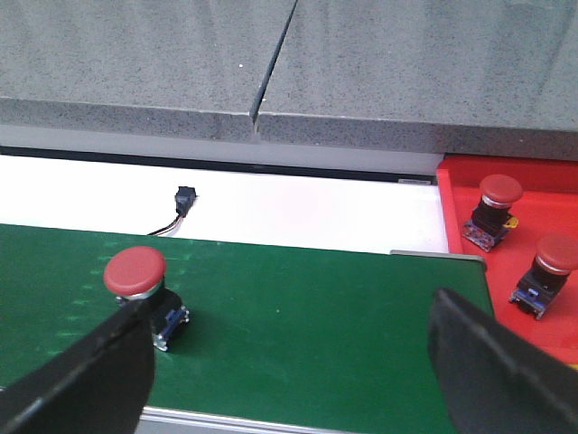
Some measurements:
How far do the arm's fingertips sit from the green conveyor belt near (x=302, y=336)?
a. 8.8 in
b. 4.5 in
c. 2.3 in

a

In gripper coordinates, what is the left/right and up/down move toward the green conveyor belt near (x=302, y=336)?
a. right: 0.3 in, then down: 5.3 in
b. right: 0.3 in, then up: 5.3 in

a

